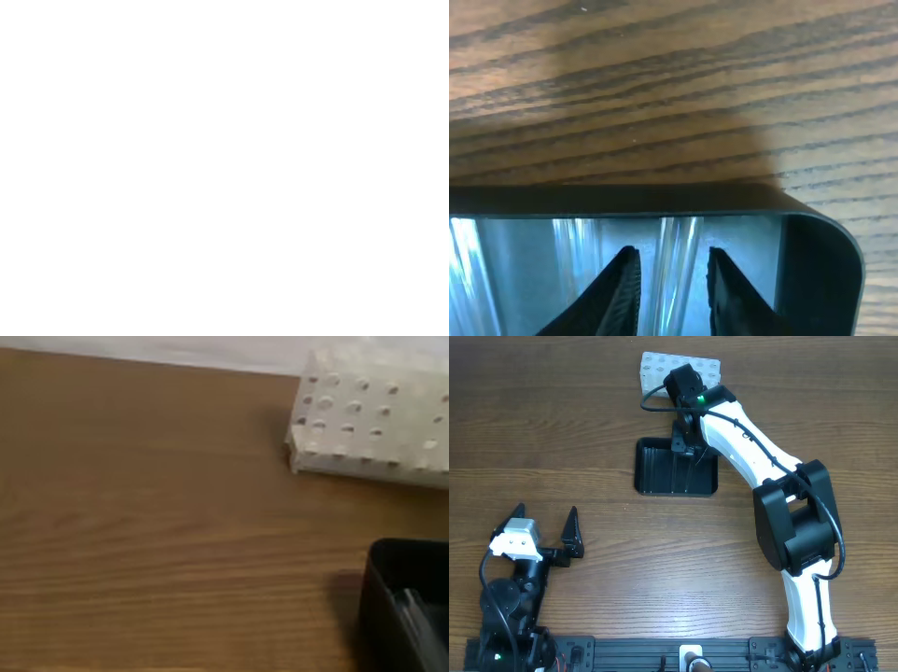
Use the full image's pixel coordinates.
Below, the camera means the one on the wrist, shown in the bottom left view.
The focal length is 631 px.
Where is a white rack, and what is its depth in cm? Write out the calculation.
Location: (416, 429)
Endpoints: (412, 482), (430, 357)
Span in pixels = √((430 - 412)² + (482 - 357)²) = 126 px
Actual span ≈ 10.0 cm
Distance = focal length × actual span / span in pixels = 631 × 10.0 / 126 = 50.1 cm
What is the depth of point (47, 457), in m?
0.462
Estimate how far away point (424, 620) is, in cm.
35.8
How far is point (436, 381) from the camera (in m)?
0.467
